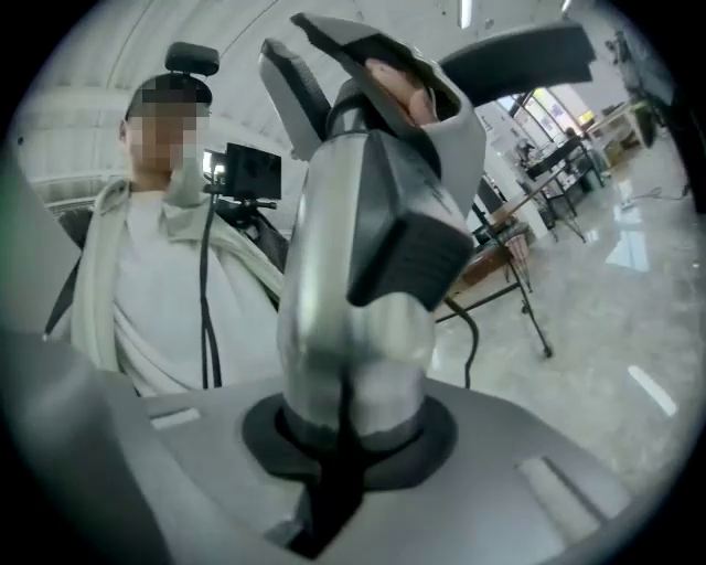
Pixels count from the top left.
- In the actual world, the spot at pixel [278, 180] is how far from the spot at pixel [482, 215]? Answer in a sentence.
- A straight line from the spot at pixel [278, 180] to the spot at pixel [482, 215] would be 98.7 cm long.
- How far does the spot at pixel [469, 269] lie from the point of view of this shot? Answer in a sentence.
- Along the camera's viewing axis, the spot at pixel [469, 269] is 194.3 cm out.
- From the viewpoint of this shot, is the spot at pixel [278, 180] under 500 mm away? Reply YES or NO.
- YES
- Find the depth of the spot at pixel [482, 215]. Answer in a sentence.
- The camera sees the spot at pixel [482, 215] at a depth of 74.7 cm.
